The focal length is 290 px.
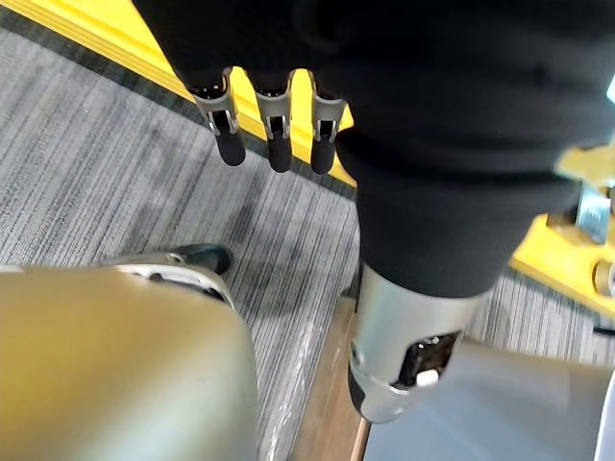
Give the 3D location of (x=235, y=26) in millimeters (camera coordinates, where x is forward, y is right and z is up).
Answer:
(66, -18, 48)

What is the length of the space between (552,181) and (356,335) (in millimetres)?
105

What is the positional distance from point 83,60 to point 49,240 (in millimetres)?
319

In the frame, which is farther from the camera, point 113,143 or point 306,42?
point 113,143

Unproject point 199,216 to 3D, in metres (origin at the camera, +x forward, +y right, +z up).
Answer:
(0.548, -0.219, 0.041)

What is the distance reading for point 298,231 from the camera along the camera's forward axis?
606 mm

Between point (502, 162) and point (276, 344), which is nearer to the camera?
point (502, 162)

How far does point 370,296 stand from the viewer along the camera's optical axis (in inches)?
4.78

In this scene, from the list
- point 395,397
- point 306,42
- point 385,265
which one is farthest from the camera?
point 395,397

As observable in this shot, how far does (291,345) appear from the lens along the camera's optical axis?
59.8 centimetres

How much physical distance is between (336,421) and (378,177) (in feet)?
1.825

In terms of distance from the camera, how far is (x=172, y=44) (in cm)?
7.5

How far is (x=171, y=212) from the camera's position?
53.4cm

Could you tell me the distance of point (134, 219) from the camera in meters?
0.518

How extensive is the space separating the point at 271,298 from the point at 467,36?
1.869 feet

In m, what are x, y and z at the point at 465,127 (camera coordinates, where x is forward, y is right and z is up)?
(0.063, 0.032, 0.024)

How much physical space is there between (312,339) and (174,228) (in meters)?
0.354

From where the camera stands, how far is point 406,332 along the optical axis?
0.397ft

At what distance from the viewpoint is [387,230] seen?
0.305 feet

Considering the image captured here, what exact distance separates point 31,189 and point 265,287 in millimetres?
422

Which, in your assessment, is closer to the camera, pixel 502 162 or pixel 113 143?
pixel 502 162

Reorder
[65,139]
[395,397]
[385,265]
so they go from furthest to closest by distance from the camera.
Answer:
[65,139] → [395,397] → [385,265]

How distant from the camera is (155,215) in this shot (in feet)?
1.728
